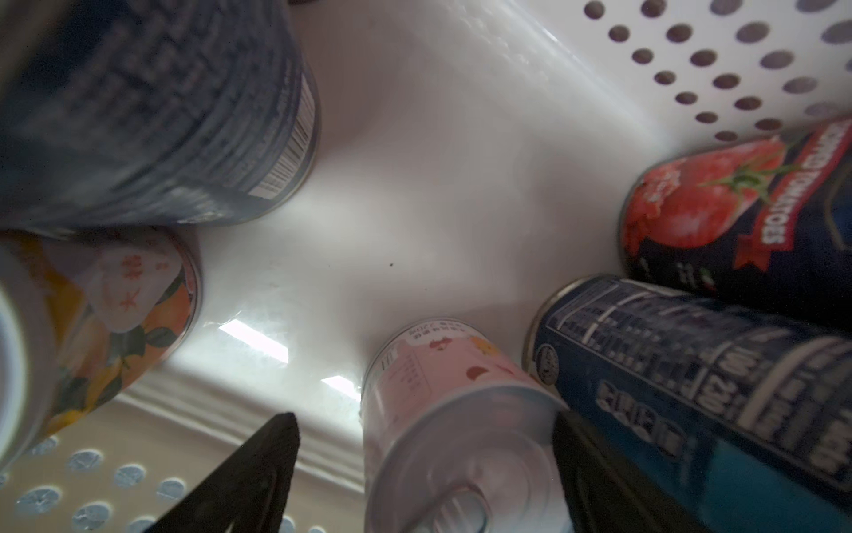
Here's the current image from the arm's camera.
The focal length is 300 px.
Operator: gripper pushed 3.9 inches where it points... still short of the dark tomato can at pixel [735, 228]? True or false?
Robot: false
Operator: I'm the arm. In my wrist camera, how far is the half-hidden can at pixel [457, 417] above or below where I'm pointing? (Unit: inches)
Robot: up 0.5 inches
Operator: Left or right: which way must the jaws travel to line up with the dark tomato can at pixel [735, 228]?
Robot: right
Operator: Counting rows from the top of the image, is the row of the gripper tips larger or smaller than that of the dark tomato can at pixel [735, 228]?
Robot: larger
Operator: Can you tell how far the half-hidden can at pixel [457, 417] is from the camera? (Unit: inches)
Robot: 3.3 inches
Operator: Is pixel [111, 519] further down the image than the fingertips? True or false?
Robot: true
